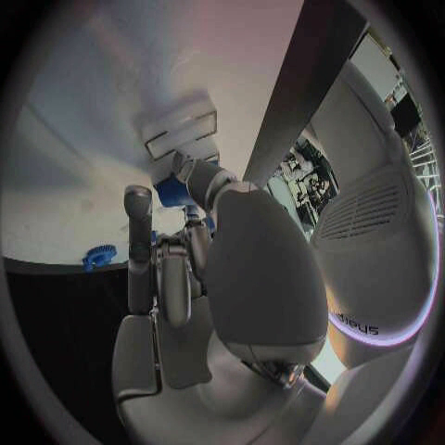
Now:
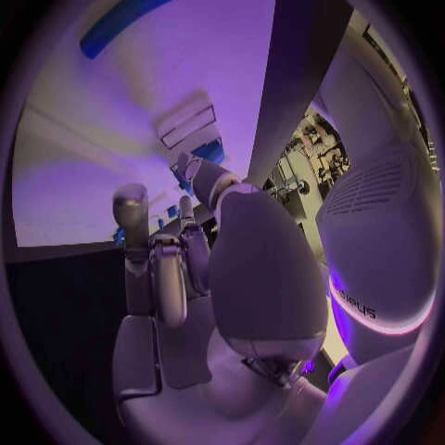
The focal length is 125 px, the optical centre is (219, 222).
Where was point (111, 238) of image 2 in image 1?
[81, 262]
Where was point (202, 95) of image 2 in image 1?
[205, 97]
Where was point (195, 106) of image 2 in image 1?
[193, 110]
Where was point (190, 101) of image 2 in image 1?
[188, 103]
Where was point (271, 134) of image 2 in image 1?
[263, 158]
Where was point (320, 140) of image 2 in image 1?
[298, 166]
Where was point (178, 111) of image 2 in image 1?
[172, 113]
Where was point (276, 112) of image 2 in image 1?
[273, 135]
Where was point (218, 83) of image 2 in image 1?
[223, 88]
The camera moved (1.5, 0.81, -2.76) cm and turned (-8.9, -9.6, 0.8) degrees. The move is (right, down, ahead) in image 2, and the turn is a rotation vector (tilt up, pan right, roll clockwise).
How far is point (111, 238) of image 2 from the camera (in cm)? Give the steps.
Match in image 1: (81, 262)
Lens distortion: too large to triangulate
Estimated depth ≈ 24.1 cm
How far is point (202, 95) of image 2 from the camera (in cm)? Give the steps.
Match in image 1: (205, 97)
Lens distortion: small
With the camera's turn undone = (205, 97) rotated by (8.9, 9.6, -0.8) degrees = (223, 52)
Disparity in y = 52 - 95 = -43 px
Pixels from centre = 52 - 222 = -170 px
Depth = (focal length × move down - pixels from centre × move ahead) / disparity = (125 × 0.81 - (-170) × (-2.76)) / (-43) = (101.25 - 469.2) / (-43) = -367.95 / (-43) = 8.6 cm
